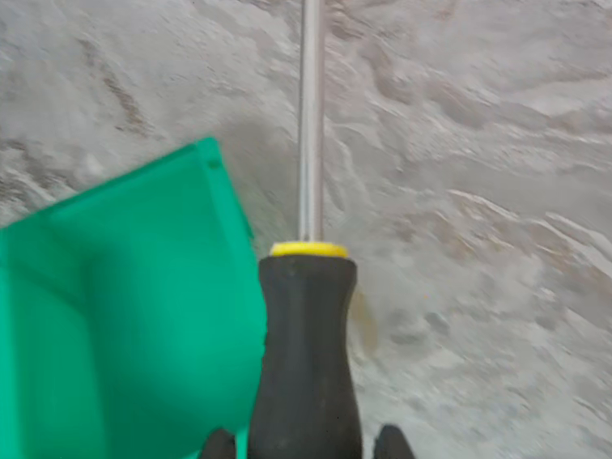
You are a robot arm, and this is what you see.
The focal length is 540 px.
Q: Which is closer: the empty bin at pixel (36, 387), the spot at (471, 118)? Answer in JSON.
A: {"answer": "empty bin at pixel (36, 387)"}
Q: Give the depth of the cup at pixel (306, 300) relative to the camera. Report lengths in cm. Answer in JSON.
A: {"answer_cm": null}
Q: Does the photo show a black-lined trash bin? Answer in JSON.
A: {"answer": false}
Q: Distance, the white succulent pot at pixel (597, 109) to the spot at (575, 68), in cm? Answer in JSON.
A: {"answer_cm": null}
